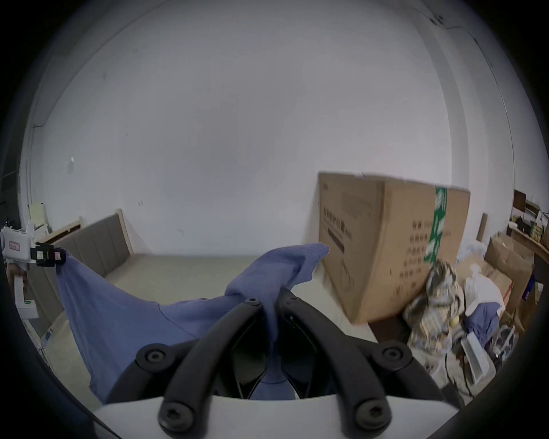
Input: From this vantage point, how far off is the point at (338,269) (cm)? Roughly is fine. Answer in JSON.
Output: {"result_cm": 67}
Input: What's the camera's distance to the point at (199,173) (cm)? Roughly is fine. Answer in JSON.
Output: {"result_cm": 91}
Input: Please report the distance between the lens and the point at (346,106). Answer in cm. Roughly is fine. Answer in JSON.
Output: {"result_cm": 76}
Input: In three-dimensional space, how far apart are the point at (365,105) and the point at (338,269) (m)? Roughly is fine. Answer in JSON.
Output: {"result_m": 0.98}
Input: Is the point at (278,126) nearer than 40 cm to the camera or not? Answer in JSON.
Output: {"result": false}
